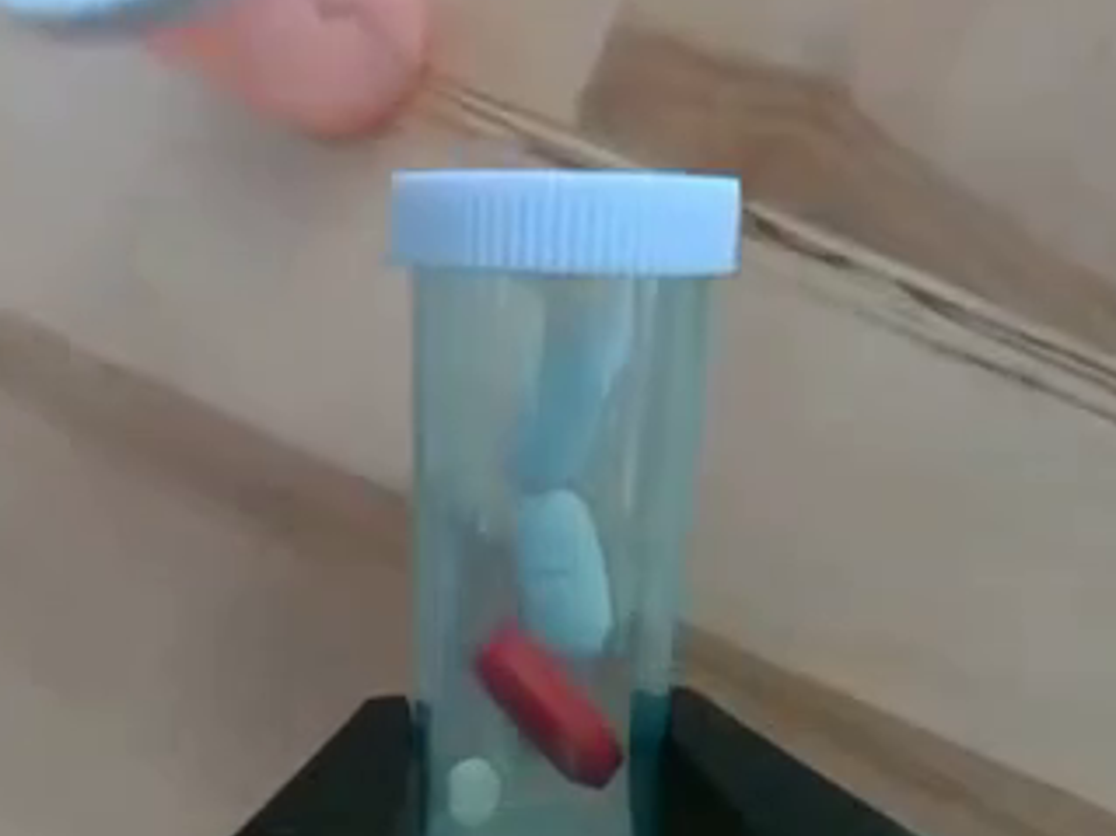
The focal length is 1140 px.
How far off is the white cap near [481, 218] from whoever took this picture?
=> Depth: 3.3 inches.
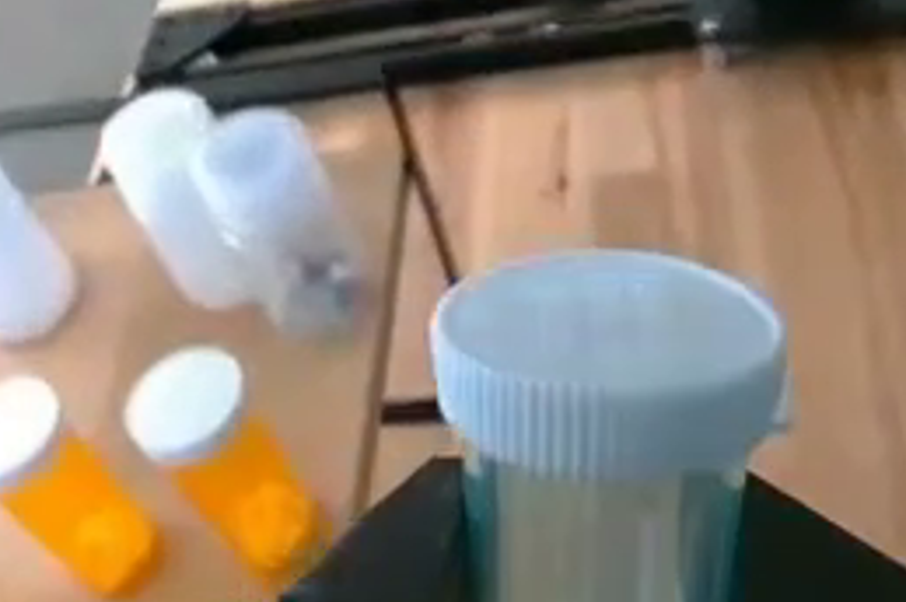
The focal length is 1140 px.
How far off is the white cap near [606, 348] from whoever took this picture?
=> Depth: 3.4 inches.
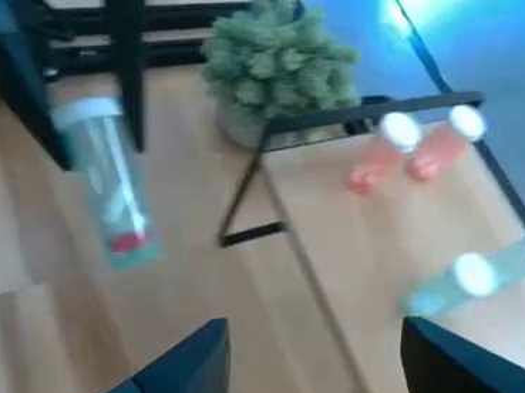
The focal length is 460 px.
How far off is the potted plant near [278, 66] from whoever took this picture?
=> Depth: 16.1 inches.
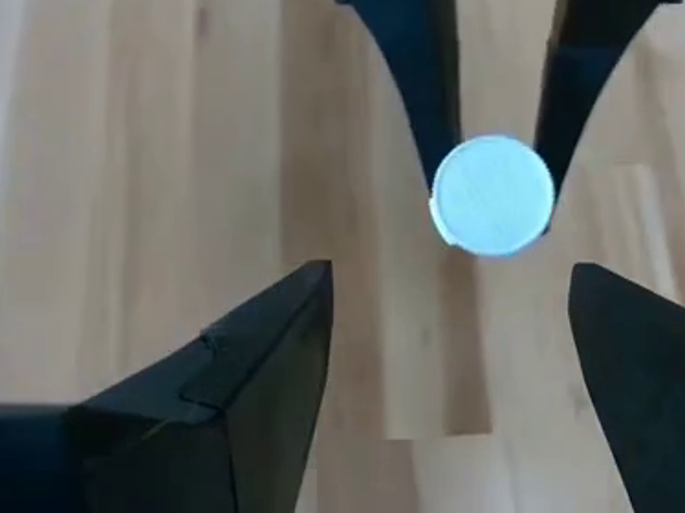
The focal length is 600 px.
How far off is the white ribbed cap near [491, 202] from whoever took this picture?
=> Depth: 4.8 inches.
